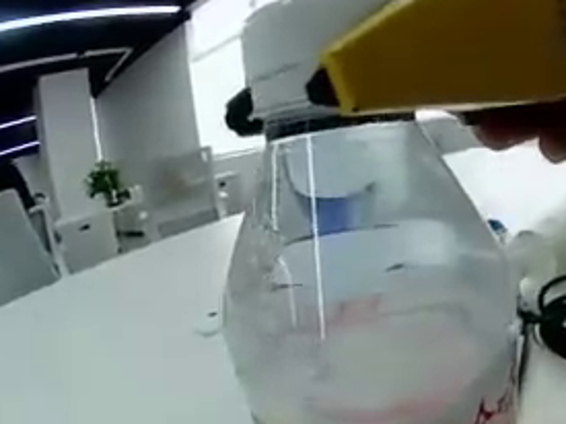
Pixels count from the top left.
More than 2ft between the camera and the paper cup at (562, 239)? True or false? false
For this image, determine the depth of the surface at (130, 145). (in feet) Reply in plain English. Depth: 20.2ft.
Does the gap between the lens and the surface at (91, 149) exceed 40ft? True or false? false
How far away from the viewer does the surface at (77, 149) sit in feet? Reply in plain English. The depth is 18.6ft.
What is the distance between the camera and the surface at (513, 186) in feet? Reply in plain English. I'd estimate 2.6ft.
